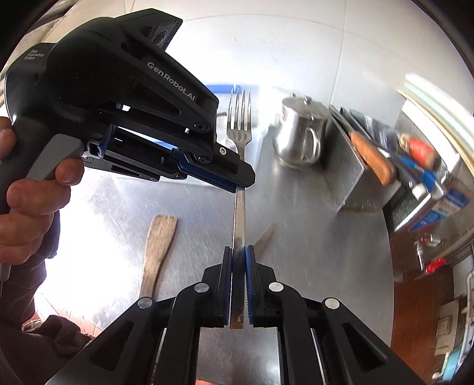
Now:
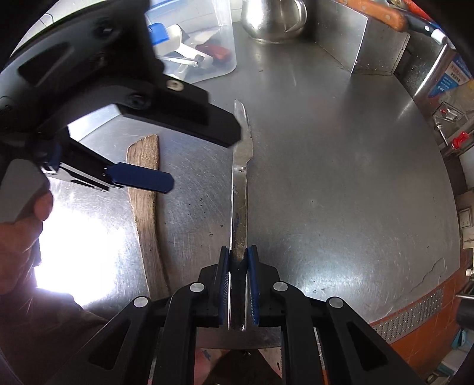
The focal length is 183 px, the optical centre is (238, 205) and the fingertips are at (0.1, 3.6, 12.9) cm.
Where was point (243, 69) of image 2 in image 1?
[261, 179]
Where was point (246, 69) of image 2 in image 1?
[264, 180]
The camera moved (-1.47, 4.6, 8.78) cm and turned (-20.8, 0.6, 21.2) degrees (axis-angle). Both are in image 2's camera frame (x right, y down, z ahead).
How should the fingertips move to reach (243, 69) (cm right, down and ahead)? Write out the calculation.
Same point in image 1: (261, 179)
Lens distortion: too large to triangulate
Estimated depth ≈ 20.5 cm
Right of the camera ≈ 0.7 cm
Down from the camera ≈ -19.1 cm
Offset = (right, down, depth) − fingertips = (0.7, -19.1, 20.5) − (0.1, 3.6, 12.9) = (0.6, -22.7, 7.6) cm
Is that point where the fingertips would close? no
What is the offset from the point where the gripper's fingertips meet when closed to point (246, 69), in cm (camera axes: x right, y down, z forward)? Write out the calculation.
Same point in image 1: (264, 180)
Lens distortion: too large to triangulate
Estimated depth ≈ 20.4 cm
Right of the camera ≈ 1.1 cm
Down from the camera ≈ -19.1 cm
Offset = (right, down, depth) − fingertips = (1.1, -19.1, 20.4) − (0.1, 3.6, 12.9) = (1.0, -22.7, 7.5) cm
Is that point where the fingertips would close? no
